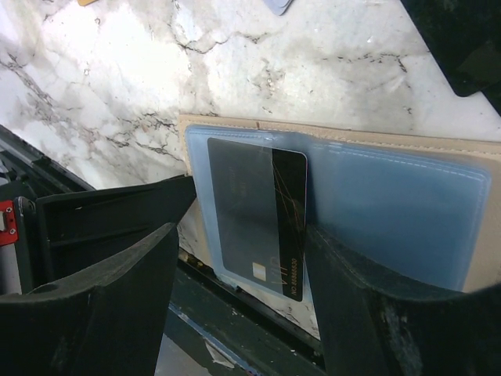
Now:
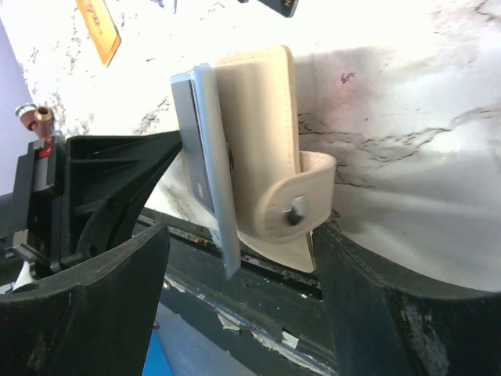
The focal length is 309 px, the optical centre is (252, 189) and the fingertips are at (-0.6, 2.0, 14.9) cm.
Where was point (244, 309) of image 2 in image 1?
[242, 350]
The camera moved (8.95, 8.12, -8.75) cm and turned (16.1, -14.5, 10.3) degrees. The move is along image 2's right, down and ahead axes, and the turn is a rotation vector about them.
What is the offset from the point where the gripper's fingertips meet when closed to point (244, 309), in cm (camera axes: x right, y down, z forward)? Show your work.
In image 1: (242, 350)
Lens distortion: small
Without the rotation = (242, 350) rotated by (-16.1, 14.5, -10.3) degrees = (375, 485)
Parallax in y = 485 − 309 = 176 px
Pixels from centre = 485 − 189 = 296 px
Depth = (focal length × move down − pixels from centre × move ahead) ÷ parallax = (309 × 8.12 − 296 × (-8.75)) ÷ 176 = (2509.08 − (-2590)) ÷ 176 = 5099.08 ÷ 176 = 29.0 cm
Right of the camera = (x − centre x) × depth ÷ focal length = (244 − 252) × 29.0 ÷ 309 = -0.8 cm
Down from the camera = (y − centre y) × depth ÷ focal length = (309 − 189) × 29.0 ÷ 309 = 11.3 cm
From the fingertips = (right, down, depth) − fingertips = (-0.8, 11.3, 29.0) − (-0.6, 2.0, 14.9) = (-0.2, 9.3, 14.1) cm
If I closed now, would that point be between the fingertips? no
